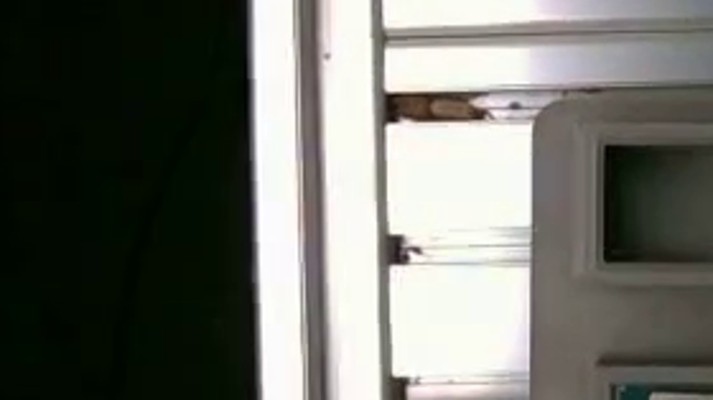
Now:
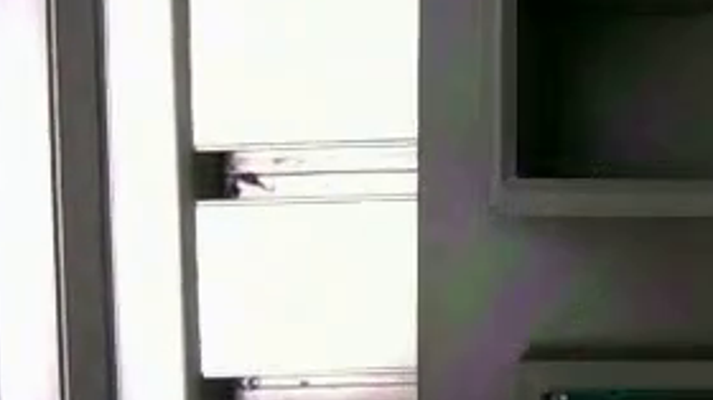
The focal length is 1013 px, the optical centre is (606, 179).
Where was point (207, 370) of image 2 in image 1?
[395, 372]
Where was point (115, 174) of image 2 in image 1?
[337, 249]
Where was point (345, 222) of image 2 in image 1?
[482, 280]
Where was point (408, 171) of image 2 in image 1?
[522, 248]
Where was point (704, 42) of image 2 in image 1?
[707, 169]
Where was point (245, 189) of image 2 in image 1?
[413, 256]
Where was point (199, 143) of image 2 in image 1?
[391, 230]
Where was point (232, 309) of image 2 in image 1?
[411, 334]
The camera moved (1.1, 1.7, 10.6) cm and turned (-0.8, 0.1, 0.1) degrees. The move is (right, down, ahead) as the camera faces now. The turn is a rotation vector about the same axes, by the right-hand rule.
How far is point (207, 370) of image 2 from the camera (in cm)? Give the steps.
Match in image 1: (395, 372)
Lens distortion: small
Corrected for the turn = (395, 372) rotated by (0.8, -0.1, -0.1) degrees = (394, 358)
Disparity in x = 394 - 207 = 187 px
Pixels from centre = 394 - 606 = -212 px
Depth = (focal length * move right - pixels from centre * move ahead) / disparity = (1013 * 1.1 - (-212) * 10.6) / 187 = (1114.3 - (-2247.2)) / 187 = 3361.5 / 187 = 18.0 cm
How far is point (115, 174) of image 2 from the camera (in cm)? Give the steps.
Match in image 1: (337, 249)
Lens distortion: small
Corrected for the turn = (337, 249) rotated by (0.8, -0.1, -0.1) degrees = (335, 235)
Disparity in x = 335 - 115 = 220 px
Pixels from centre = 335 - 606 = -271 px
Depth = (focal length * move right - pixels from centre * move ahead) / disparity = (1013 * 1.1 - (-271) * 10.6) / 220 = (1114.3 - (-2872.6)) / 220 = 3986.9 / 220 = 18.1 cm
